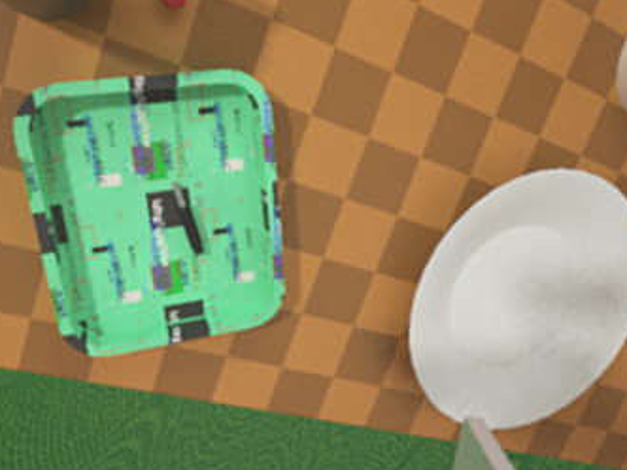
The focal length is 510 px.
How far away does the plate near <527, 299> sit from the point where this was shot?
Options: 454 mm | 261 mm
454 mm
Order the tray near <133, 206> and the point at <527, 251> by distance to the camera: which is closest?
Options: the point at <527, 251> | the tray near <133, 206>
the tray near <133, 206>
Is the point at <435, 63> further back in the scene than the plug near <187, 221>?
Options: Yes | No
Yes
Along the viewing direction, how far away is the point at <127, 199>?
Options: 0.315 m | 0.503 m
0.315 m
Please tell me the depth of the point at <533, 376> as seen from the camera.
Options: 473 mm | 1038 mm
473 mm
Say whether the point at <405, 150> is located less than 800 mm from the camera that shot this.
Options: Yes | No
Yes
